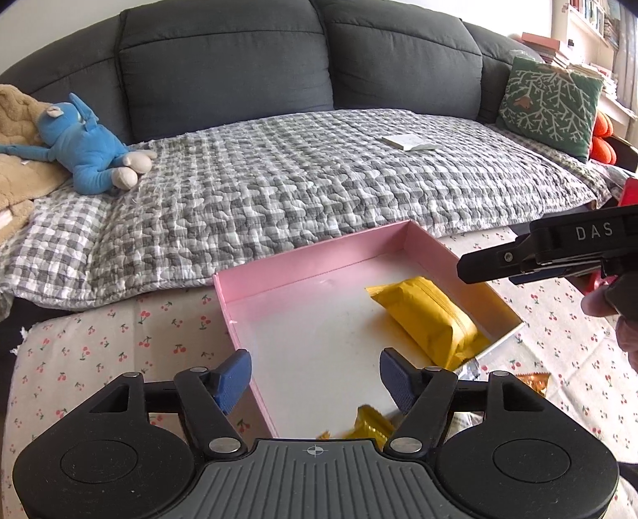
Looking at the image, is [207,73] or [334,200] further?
[207,73]

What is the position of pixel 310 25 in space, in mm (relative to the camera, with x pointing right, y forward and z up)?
(-22, 715, 683)

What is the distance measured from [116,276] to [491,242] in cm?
53.6

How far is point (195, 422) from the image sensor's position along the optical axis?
65 millimetres

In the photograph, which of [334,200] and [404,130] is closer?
[334,200]

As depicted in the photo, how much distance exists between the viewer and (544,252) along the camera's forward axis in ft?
0.347

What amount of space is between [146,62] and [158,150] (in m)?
0.273

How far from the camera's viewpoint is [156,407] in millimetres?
78

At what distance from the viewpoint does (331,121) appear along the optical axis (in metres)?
0.682

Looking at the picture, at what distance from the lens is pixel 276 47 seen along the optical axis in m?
0.686

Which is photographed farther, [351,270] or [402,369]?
[351,270]

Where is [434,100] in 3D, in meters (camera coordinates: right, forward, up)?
(0.368, 0.853, 0.516)

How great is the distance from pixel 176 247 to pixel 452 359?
322 millimetres

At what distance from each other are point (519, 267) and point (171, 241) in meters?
0.354

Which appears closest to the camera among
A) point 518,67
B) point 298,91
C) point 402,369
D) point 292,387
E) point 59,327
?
point 402,369

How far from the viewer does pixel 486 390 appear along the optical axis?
0.080 metres

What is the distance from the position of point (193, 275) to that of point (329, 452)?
0.317m

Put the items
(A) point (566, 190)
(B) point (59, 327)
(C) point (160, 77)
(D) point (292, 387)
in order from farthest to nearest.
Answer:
1. (C) point (160, 77)
2. (A) point (566, 190)
3. (B) point (59, 327)
4. (D) point (292, 387)

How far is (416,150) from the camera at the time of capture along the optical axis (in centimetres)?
51.4

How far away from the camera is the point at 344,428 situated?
0.732 feet

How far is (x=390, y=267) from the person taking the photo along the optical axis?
0.376 metres

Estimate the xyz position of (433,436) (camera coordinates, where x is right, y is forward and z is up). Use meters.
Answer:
(0.026, 0.058, -0.039)

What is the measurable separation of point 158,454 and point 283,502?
0.092 ft
